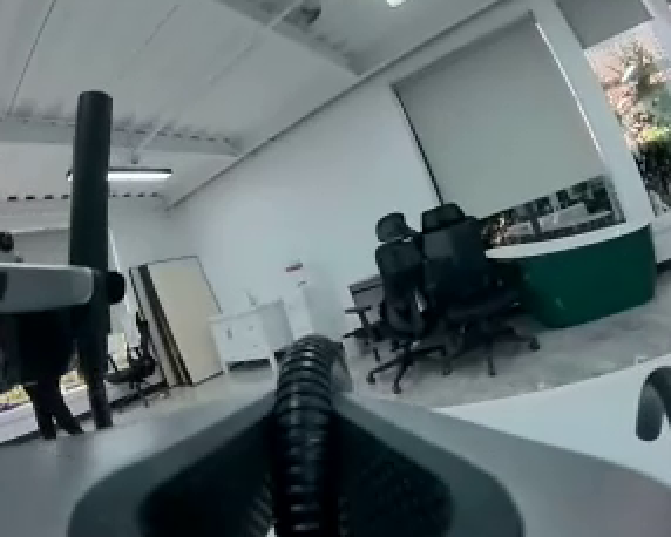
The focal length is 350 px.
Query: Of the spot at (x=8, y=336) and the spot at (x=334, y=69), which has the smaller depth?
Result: the spot at (x=8, y=336)
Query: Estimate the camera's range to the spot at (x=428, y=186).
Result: ~342 cm
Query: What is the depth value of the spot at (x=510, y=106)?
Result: ~297 cm
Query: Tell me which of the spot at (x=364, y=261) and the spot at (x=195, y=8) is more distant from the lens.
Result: the spot at (x=364, y=261)
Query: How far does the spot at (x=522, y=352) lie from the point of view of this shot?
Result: ~230 cm
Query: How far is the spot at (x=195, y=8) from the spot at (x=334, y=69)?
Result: ~144 cm
